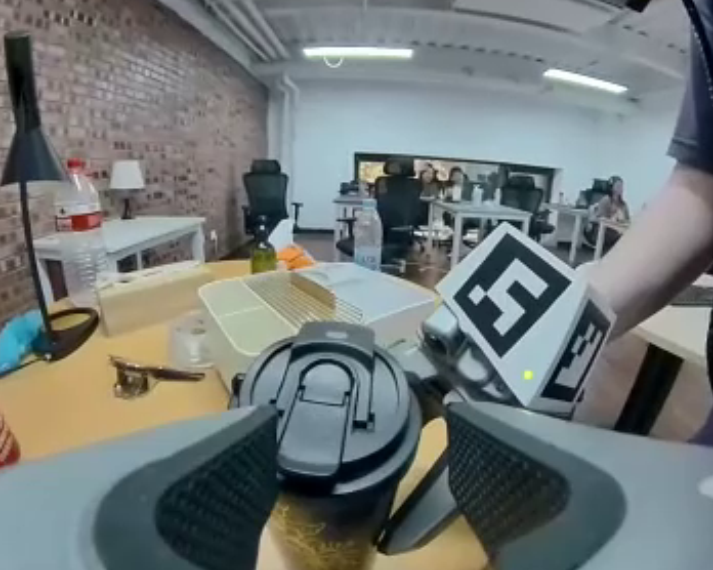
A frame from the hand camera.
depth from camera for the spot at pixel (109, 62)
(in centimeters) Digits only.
126.6

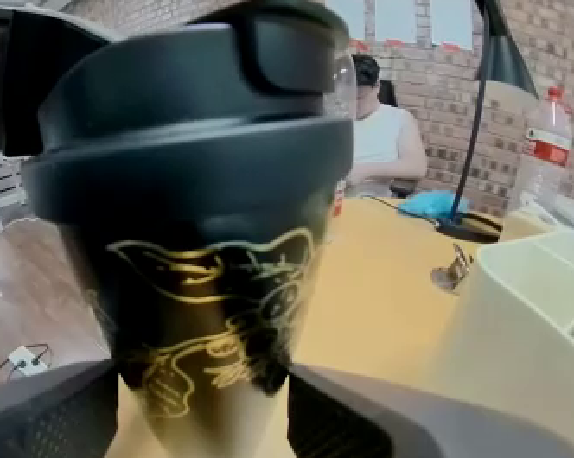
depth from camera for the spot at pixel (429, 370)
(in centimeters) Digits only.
21.7

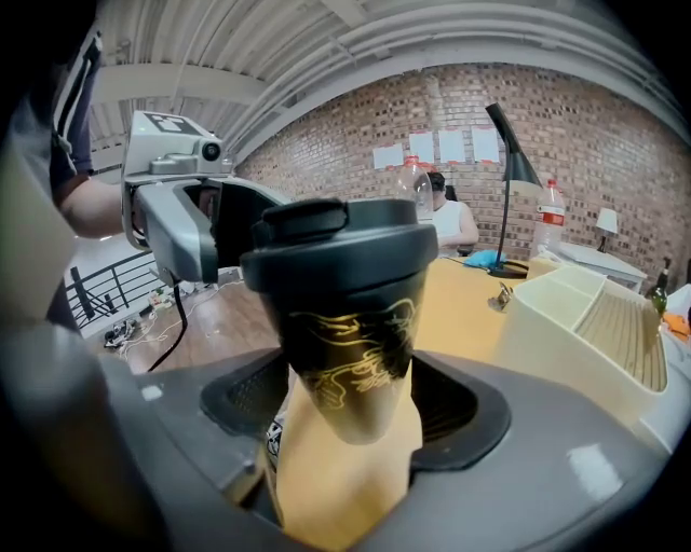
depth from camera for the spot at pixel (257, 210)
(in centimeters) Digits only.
13.0

